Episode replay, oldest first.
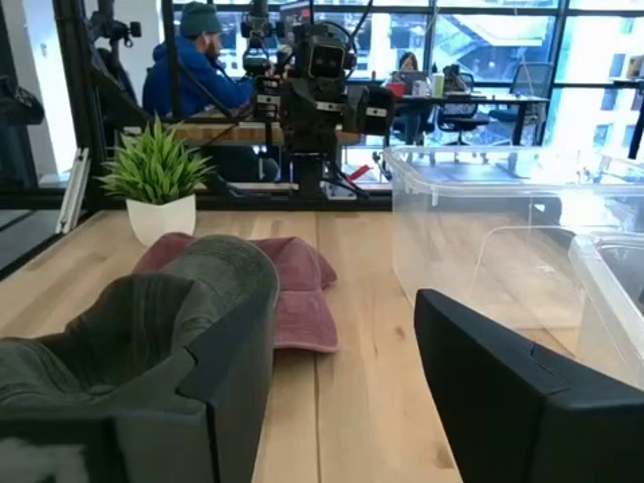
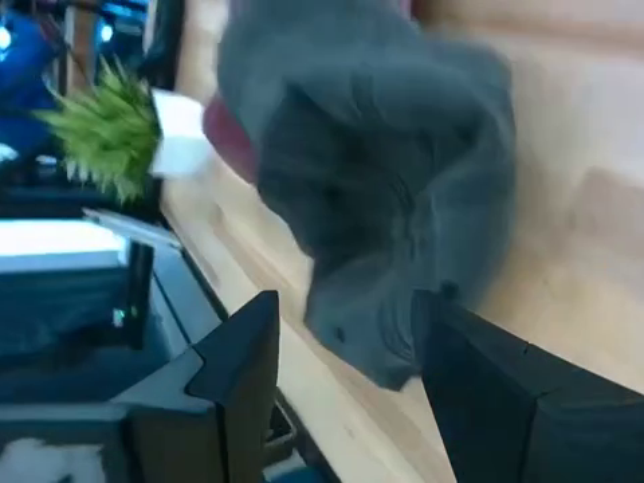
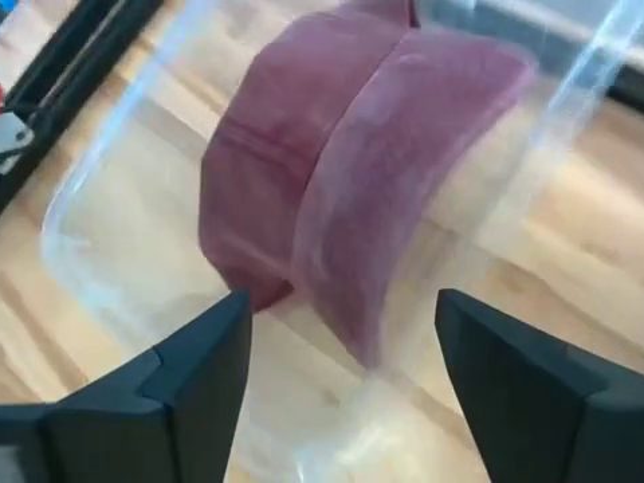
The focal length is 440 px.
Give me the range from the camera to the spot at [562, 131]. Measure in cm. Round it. Maybe 30 cm.
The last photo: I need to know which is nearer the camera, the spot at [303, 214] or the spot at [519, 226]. The spot at [303, 214] is closest.
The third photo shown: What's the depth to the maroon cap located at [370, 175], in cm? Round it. I'd estimate 17 cm.
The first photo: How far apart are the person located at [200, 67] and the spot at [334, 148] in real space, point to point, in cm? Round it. About 146 cm.
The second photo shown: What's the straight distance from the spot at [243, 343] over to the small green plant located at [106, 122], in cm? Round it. 42 cm or so.
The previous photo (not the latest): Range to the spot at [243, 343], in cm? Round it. Looks like 7 cm.
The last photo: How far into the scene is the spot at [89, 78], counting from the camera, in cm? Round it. About 43 cm.
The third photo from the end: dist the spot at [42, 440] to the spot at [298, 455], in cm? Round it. My estimate is 28 cm.
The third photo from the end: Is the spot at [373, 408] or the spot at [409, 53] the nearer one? It's the spot at [373, 408].
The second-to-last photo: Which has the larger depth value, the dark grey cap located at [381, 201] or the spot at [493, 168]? Farther: the dark grey cap located at [381, 201]
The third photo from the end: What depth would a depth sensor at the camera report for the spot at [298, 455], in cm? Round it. Its depth is about 29 cm.
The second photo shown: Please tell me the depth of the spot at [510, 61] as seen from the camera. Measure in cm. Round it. About 22 cm.
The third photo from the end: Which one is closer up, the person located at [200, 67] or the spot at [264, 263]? the spot at [264, 263]
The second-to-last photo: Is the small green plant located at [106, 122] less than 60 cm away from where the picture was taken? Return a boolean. True
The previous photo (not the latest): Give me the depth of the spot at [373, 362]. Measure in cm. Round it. The depth is 22 cm.
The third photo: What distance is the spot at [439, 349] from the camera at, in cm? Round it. Estimated at 29 cm.
